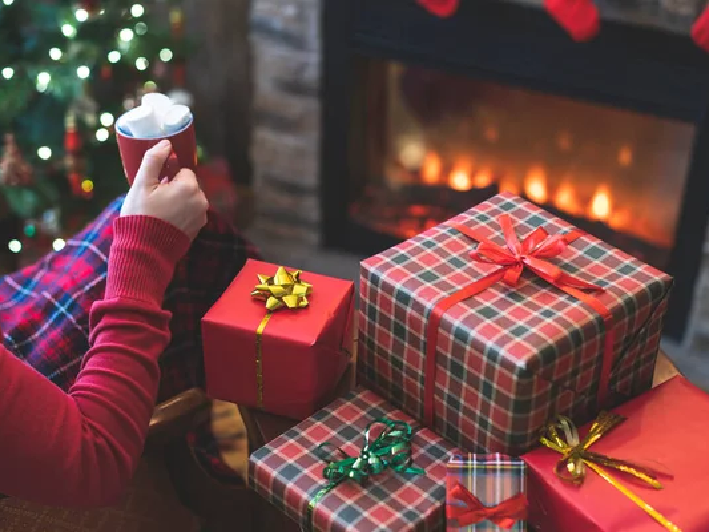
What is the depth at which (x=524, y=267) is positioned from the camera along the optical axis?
4.03 feet

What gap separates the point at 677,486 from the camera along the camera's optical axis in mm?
1104

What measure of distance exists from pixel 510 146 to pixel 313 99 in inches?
21.9

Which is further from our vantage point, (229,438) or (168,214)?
(229,438)

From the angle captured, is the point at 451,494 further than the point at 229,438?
No

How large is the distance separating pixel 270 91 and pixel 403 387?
1583mm

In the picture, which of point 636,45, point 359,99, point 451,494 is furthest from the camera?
point 359,99

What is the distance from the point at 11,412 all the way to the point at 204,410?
45 cm

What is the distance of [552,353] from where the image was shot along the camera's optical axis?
3.65 ft

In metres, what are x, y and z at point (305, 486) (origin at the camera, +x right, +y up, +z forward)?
(-0.06, -0.26, 1.16)

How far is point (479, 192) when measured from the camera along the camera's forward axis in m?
2.57

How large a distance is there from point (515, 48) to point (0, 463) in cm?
169

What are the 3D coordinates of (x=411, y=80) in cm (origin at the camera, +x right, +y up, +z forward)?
(16, 52, 270)

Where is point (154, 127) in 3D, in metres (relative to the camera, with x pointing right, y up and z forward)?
(-0.26, 0.18, 1.28)

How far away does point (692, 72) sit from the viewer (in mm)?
2184

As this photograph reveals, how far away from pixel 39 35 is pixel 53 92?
0.18m

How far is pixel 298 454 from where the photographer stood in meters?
1.20

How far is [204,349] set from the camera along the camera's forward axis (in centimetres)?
130

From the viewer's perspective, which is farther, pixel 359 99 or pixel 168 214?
pixel 359 99

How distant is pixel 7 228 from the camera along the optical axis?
2.86 metres

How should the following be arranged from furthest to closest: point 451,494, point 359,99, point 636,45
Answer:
point 359,99 > point 636,45 > point 451,494

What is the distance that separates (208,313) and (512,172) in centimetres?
157

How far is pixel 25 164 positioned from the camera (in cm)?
242
